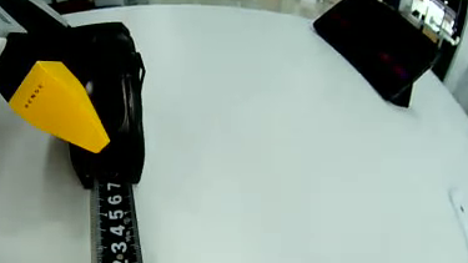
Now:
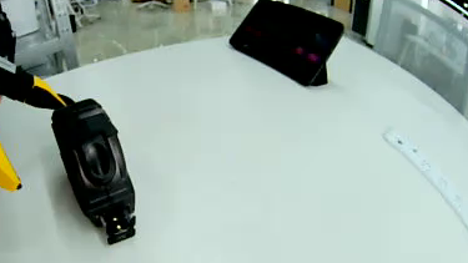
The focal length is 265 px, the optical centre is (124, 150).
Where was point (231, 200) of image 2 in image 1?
[267, 204]
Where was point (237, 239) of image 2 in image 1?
[256, 261]
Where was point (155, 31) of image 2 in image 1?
[238, 3]
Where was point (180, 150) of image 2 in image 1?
[225, 119]
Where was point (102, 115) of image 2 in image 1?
[130, 42]
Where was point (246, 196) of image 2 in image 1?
[287, 206]
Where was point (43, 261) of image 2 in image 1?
[12, 204]
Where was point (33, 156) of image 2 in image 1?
hidden
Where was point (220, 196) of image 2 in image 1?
[255, 194]
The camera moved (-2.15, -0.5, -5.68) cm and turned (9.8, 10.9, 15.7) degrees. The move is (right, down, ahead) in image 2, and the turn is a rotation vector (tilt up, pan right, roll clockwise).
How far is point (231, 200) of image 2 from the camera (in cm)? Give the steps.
Same point in image 1: (267, 204)
Lens distortion: too large to triangulate
Estimated depth ~ 21.8 cm
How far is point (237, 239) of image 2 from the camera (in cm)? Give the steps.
Same point in image 1: (256, 261)
Lens distortion: too large to triangulate
Estimated depth ~ 18.8 cm
